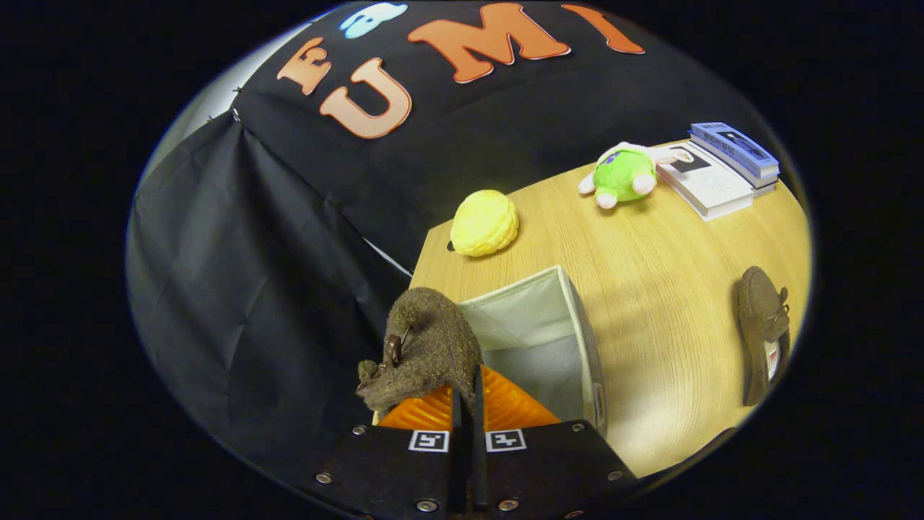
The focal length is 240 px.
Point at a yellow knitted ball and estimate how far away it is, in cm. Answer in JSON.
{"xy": [486, 222], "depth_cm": 44.9}
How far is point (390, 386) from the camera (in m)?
0.10
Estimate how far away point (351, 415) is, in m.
0.59
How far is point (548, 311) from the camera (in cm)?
23.5
